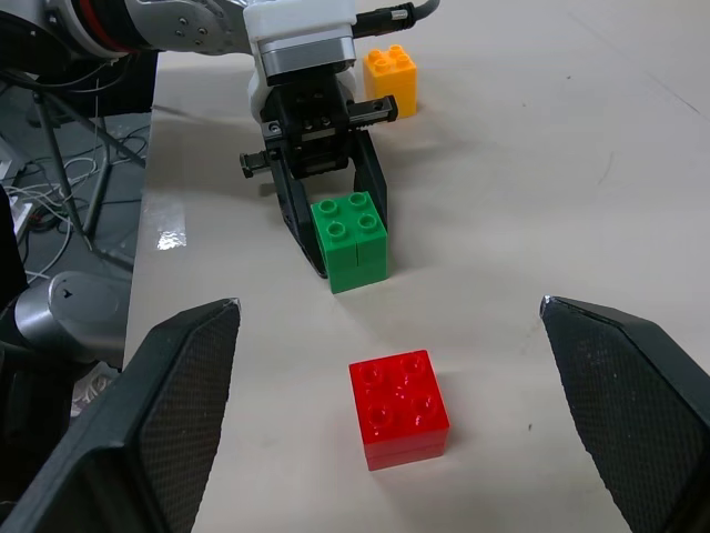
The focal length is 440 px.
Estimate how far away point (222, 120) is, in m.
0.346
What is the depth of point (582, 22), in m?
0.393
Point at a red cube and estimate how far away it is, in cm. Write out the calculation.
Location: (403, 419)
Opposite edges: (359, 417), (441, 401)
Apparent size = √((441 - 359)² + (417 - 401)²) = 84 px
Real size ≈ 2.9 cm
Distance = focal length × real size / apparent size = 440 × 2.9 / 84 = 15.2 cm
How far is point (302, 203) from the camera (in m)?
0.229
